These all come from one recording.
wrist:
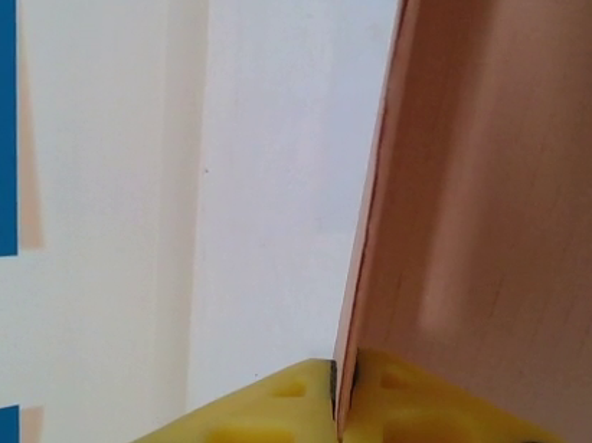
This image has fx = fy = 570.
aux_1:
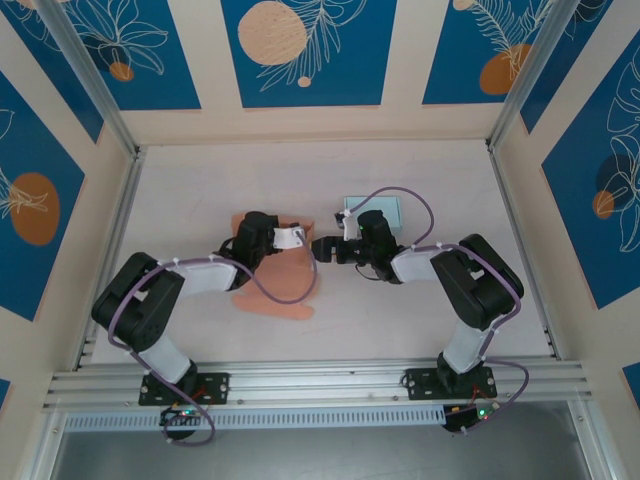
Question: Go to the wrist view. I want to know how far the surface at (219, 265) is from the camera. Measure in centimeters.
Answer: approx. 42.1 centimeters

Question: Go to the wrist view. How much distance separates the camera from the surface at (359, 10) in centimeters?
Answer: approx. 24.3 centimeters

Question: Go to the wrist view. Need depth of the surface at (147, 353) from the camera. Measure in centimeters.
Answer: approx. 50.5 centimeters

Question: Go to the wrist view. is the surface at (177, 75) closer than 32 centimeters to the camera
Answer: no

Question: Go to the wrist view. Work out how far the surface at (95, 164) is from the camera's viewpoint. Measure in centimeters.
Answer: approx. 43.9 centimeters

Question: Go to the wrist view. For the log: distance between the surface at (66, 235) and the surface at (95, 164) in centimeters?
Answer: approx. 5.9 centimeters

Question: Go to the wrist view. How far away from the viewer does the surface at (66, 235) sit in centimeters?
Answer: approx. 44.7 centimeters

